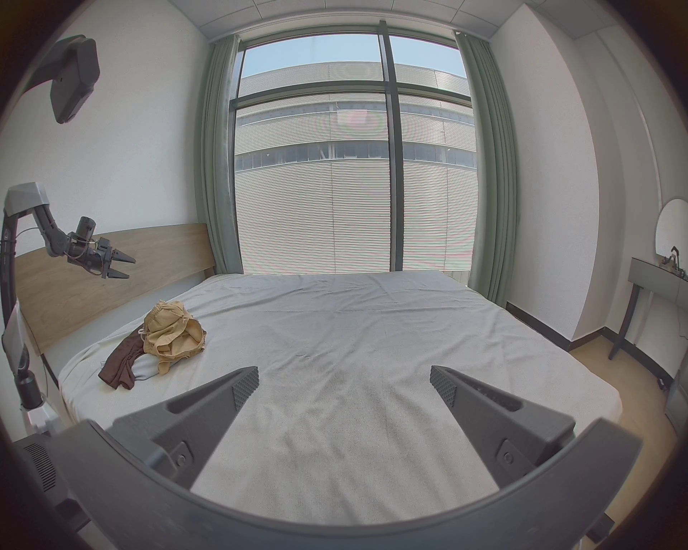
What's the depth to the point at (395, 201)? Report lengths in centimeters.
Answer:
137.2 centimeters
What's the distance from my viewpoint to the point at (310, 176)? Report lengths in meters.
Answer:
1.450 meters
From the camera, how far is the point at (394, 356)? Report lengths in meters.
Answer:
0.515 meters
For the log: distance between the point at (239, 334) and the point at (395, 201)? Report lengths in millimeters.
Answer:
1353 millimeters
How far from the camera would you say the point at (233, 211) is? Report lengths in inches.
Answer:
56.4 inches
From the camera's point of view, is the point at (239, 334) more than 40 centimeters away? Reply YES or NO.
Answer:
YES
